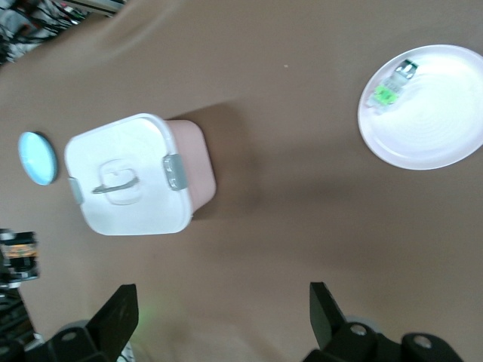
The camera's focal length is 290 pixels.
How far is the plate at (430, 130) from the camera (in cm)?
44.0
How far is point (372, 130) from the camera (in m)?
0.493
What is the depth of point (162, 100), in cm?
69.6
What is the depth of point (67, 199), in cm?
100.9
